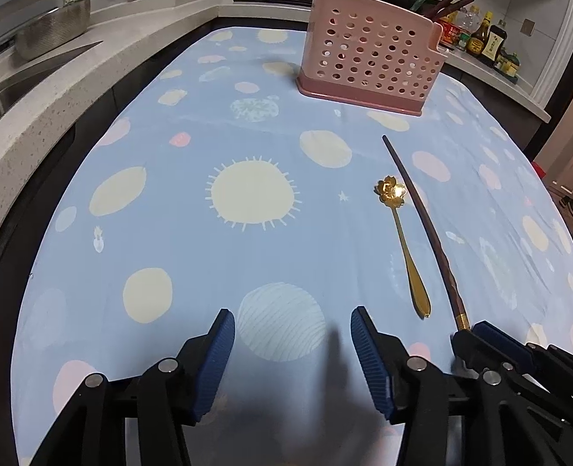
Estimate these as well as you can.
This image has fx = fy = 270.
Point (284, 330) sits fourteen centimetres from the camera.
For point (85, 231) versus point (351, 54), closer to the camera is point (85, 231).
From where the picture was taken, point (388, 159) is about twenty-four centimetres away.
The depth of point (476, 278) is eighteen centimetres.
The real-world distance between point (85, 231) and point (327, 138) is approximately twenty-three centimetres.
In terms of distance to the camera, between point (327, 138) and point (392, 118) the larger belongs to point (392, 118).
